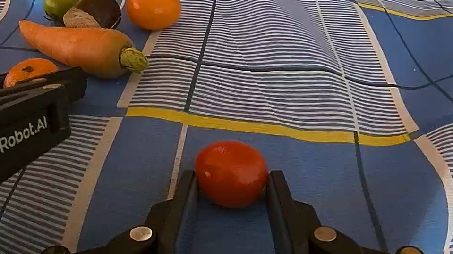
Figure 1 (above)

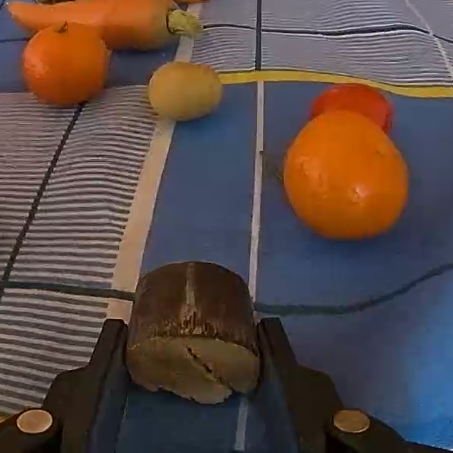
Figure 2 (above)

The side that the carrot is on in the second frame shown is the left.
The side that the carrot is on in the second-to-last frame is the left.
